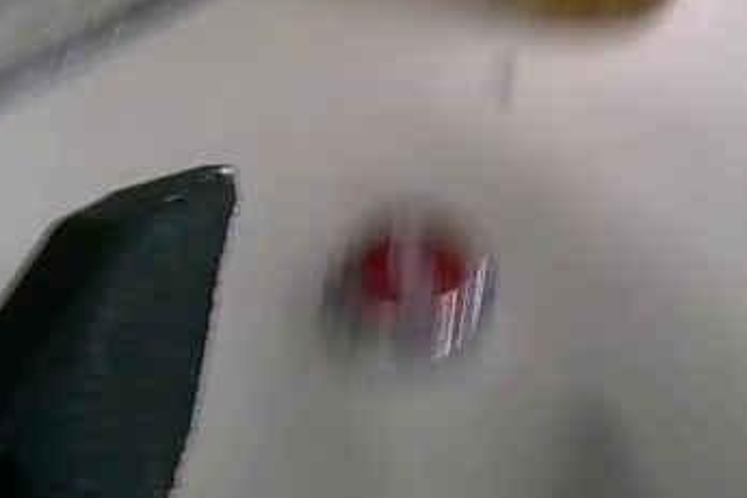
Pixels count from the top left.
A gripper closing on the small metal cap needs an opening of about 2.6 cm.
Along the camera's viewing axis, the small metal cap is 14.0 cm out.
